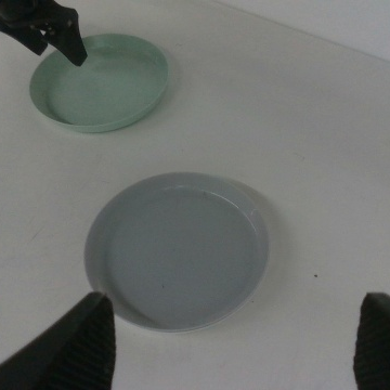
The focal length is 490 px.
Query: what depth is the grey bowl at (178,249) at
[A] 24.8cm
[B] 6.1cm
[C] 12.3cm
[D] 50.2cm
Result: D
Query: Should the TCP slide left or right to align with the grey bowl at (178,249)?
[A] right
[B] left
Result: B
